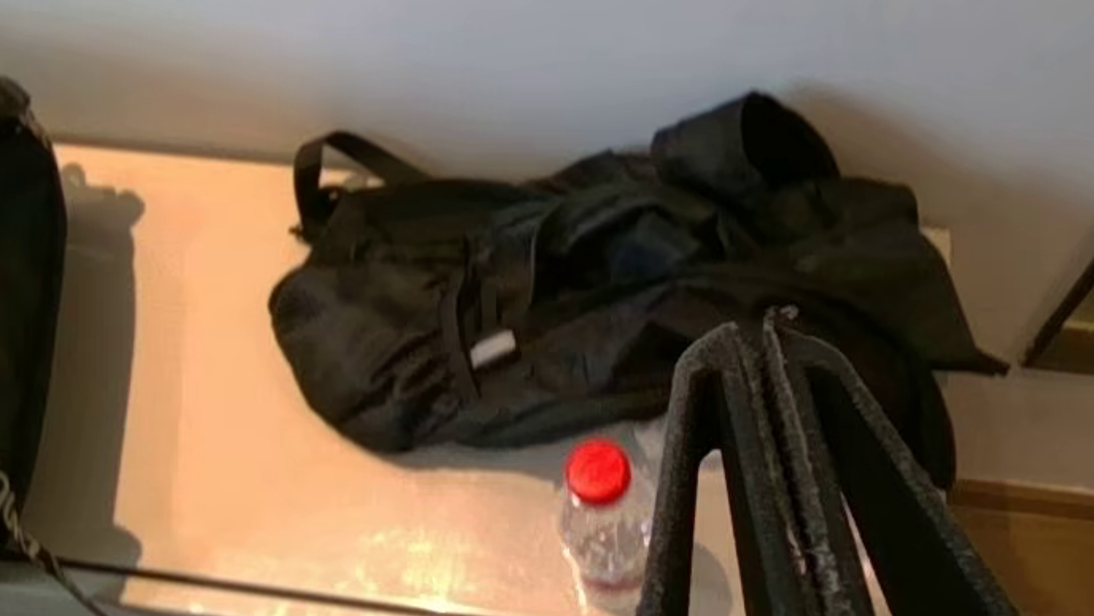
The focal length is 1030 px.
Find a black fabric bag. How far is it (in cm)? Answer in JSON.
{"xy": [493, 308], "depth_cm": 70.2}
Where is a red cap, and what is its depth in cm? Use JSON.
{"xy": [600, 471], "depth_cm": 51.0}
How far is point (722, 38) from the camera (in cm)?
66.9
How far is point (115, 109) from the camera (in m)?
0.84
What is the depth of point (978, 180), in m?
0.78
